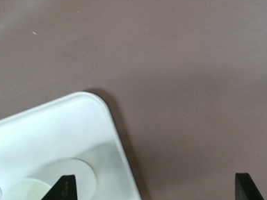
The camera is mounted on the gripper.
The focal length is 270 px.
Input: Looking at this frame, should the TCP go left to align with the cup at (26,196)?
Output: Yes.
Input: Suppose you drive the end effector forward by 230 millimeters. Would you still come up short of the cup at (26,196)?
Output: No.
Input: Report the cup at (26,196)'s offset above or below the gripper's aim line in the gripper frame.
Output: Down: 79 millimeters.
